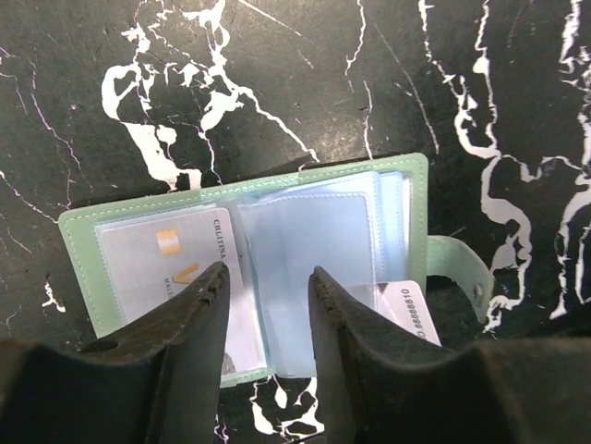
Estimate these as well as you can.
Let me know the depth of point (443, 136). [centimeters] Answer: I'd say 18.1 cm.
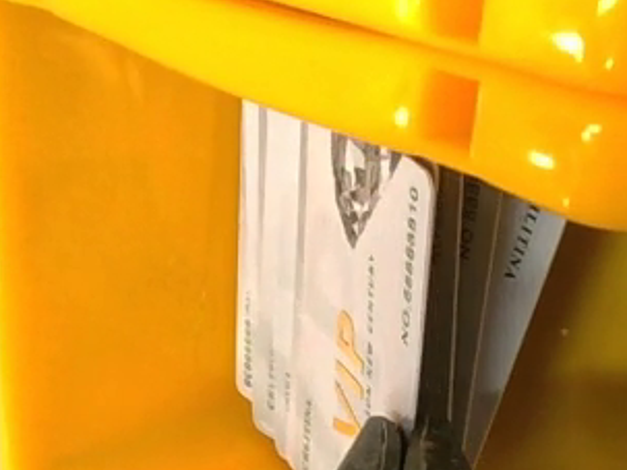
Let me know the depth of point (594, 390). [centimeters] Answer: I'd say 16.4 cm.
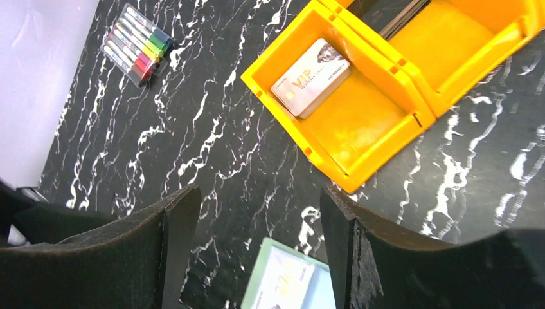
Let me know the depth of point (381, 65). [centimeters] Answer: I'd say 26.8 cm.
